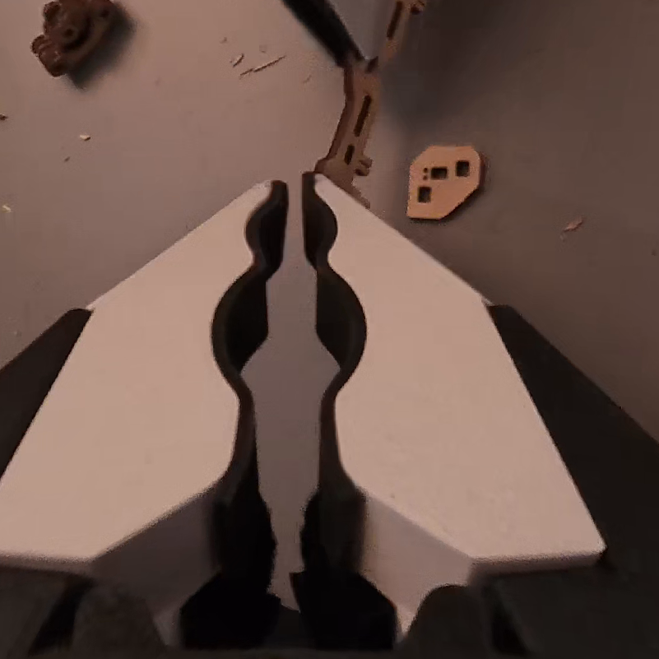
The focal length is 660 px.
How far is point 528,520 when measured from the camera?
0.071 meters

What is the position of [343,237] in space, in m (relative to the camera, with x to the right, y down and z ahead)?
(0.002, -0.018, 0.118)

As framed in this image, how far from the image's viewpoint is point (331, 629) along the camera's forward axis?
0.189 metres

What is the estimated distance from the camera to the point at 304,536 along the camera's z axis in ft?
0.629

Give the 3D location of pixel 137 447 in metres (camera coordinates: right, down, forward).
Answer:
(-0.022, 0.013, 0.077)

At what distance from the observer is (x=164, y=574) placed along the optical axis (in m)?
0.077

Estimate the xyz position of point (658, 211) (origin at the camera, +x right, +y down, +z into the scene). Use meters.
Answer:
(0.078, -0.030, 0.160)

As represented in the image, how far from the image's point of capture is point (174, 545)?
0.248ft

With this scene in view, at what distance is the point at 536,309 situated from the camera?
0.170m

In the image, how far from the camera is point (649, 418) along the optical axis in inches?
6.44

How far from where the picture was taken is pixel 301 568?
7.57 inches

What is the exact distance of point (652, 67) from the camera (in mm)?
159
